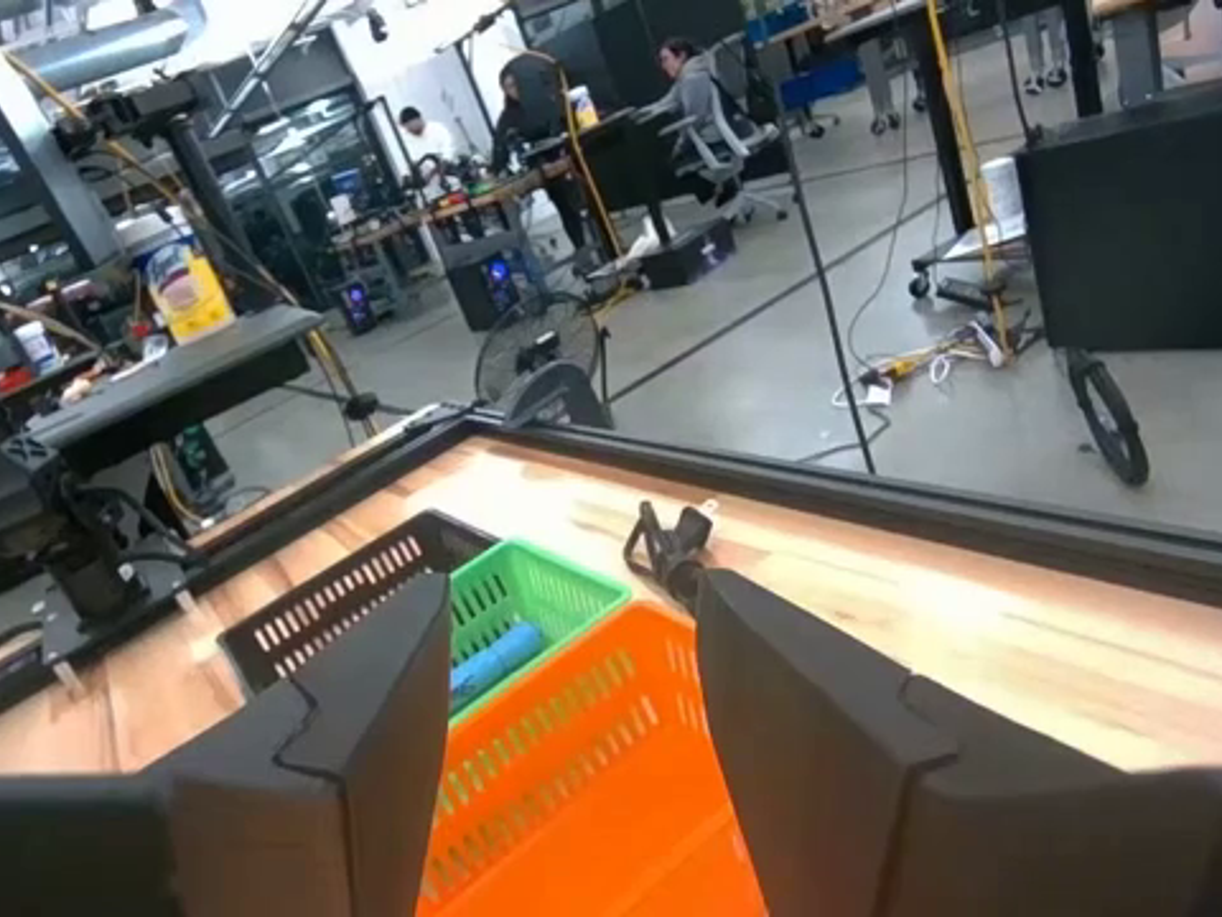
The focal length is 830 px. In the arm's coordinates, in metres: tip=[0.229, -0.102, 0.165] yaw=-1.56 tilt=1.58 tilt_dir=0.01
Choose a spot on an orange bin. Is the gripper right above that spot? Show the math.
Orange bin: at (584, 739)
Where the gripper would land: below the image
Error right in the image ≈ -0.040 m
Error up in the image ≈ 0.177 m
Image right, in the arm's axes = (cos(yaw), sin(yaw)) = (cos(-1.56), sin(-1.56)) = (0.011, -1.000)
Image up, in the arm's axes = (-sin(yaw), cos(yaw)) = (1.000, 0.011)
Move = error right × image right + error up × image up = -0.040 × (0.011, -1.000) + 0.177 × (1.000, 0.011) = (0.177, 0.042) m
New position = tip + move = (0.229, -0.102) + (0.177, 0.042) = (0.406, -0.060) m
Length of the move = √(0.177² + 0.042²) = 0.182 m
Lined up (within 0.02 m)? 0.182 ≥ 0.02, so no
